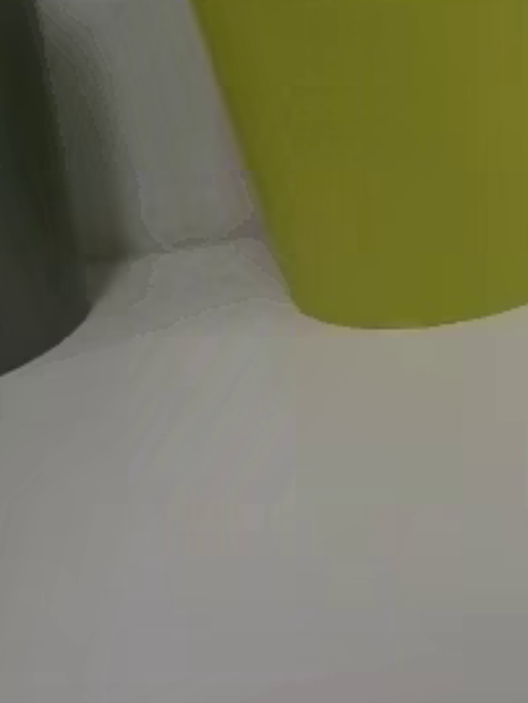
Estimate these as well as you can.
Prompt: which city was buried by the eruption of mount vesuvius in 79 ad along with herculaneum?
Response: it was pompeii.

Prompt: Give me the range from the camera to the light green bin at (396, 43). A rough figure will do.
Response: Around 41 centimeters.

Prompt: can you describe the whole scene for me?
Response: a smooth yellow-green container with a tapered side fills the upper right, and part of a dark gray rounded object is at the upper left. both rest on a plain whitish surface, with a grayish wall behind them. the image is dim and a bit blurry, and the front of the surface is empty.

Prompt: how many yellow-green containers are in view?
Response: there's one.

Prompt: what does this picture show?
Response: it shows the lower parts of a yellow-green container and a dark gray rounded object standing on a pale surface.

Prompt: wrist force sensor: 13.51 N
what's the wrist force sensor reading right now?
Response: it's reading 13.51 N.

